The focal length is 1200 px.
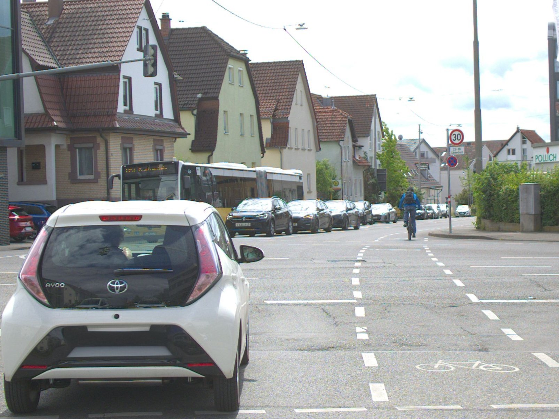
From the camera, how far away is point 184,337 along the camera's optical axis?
25.0 ft

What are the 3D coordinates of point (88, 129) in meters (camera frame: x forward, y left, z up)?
(51.88, 8.29, 3.46)

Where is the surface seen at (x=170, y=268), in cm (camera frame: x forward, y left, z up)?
(784, 71, -39)

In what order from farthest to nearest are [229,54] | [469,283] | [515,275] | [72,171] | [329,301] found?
[229,54]
[72,171]
[515,275]
[469,283]
[329,301]

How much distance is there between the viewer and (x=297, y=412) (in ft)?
27.9

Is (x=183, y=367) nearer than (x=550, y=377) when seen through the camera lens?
Yes

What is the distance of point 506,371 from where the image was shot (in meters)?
10.6

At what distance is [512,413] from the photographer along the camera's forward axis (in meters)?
8.45

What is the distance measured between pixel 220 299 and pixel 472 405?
2.24 m

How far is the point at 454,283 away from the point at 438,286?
2.10 feet

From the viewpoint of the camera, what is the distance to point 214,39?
69.3 m

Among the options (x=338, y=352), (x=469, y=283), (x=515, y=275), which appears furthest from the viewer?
(x=515, y=275)

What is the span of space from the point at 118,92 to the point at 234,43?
1879cm

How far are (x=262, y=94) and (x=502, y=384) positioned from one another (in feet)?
207

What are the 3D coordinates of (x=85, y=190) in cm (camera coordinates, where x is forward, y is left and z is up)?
(5263, 851, 83)

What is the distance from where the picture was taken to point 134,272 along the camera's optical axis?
804cm

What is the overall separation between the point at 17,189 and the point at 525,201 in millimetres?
18412

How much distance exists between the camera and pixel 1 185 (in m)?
43.1

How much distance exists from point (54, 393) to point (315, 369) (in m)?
3.30

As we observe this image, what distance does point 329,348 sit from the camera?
1200 cm

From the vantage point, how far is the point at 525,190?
1585 inches

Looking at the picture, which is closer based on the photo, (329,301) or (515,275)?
(329,301)

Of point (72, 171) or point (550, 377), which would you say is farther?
point (72, 171)
